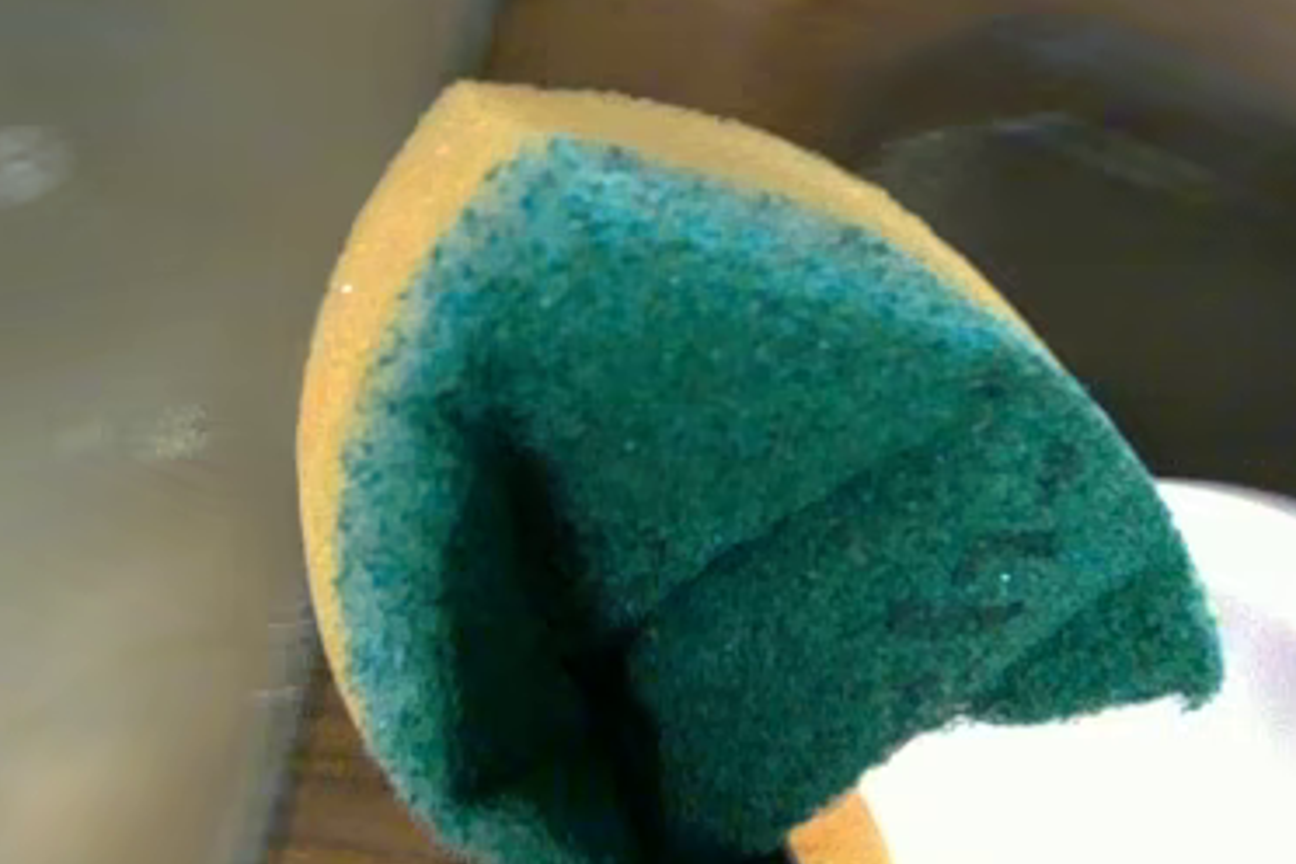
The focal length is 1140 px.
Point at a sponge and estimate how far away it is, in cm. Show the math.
Location: (740, 527)
Edge pixels: (325, 644), (1005, 304)
Size in pixels = √((1005 − 325)² + (644 − 304)²) = 760 px
Real size ≈ 4.7 cm
Depth = focal length × real size ÷ size in pixels = 1140 × 4.7 ÷ 760 = 7.0 cm
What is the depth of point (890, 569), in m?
0.07
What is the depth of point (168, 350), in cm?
18.6
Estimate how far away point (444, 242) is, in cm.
6.5
